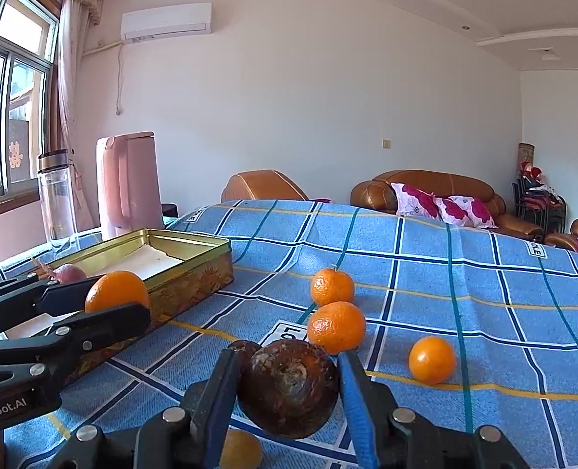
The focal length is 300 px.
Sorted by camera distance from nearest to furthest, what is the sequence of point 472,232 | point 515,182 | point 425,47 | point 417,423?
point 417,423, point 472,232, point 425,47, point 515,182

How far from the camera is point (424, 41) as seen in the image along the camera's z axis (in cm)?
265.5

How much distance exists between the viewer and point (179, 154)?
2414mm

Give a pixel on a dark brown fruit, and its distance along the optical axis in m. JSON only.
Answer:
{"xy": [290, 388], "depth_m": 0.098}

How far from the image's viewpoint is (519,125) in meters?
3.25

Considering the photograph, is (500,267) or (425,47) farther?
(425,47)

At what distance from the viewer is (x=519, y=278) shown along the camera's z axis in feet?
1.03

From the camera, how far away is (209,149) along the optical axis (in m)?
2.47

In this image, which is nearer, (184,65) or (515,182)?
(184,65)

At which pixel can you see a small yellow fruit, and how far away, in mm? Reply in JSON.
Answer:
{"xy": [240, 452], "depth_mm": 116}

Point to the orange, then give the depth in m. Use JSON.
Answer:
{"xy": [116, 290], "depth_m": 0.138}

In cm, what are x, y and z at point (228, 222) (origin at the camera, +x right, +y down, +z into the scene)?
(-11.0, -2.4, 53.9)

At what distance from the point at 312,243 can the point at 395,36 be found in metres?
3.25

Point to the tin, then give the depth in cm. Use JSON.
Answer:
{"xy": [195, 277], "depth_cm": 31.0}

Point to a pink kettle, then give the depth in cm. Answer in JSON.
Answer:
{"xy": [129, 184], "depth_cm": 48.9}

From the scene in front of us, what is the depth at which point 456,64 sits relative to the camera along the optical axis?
9.209 feet

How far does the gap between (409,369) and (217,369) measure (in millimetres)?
168

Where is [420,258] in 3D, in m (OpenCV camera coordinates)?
(0.183, 0.029, 0.389)

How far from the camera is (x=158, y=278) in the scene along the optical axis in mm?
263

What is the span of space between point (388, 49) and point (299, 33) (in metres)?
0.96

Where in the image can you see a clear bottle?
(57, 199)

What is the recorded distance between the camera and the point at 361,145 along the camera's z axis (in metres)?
2.80

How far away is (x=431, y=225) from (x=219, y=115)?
2.38 meters
